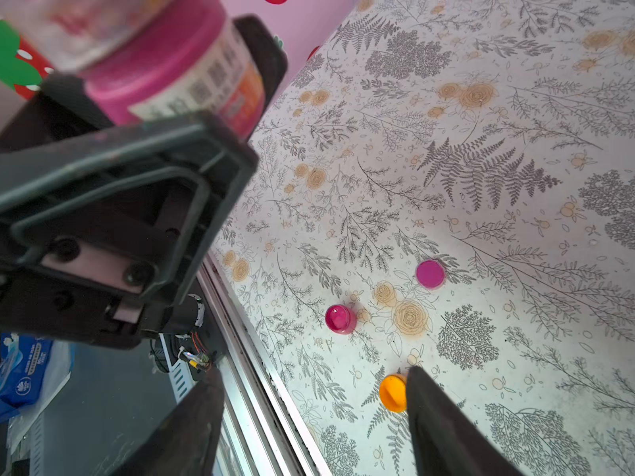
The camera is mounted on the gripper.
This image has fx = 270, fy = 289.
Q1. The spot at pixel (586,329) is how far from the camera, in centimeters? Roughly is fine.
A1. 26cm

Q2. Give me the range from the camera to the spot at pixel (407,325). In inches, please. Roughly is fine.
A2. 13in

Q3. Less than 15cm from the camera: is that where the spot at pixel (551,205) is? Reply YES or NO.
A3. NO

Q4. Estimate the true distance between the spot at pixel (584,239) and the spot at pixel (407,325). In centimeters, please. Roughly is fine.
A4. 20cm

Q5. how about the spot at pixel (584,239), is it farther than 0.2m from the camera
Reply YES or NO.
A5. YES

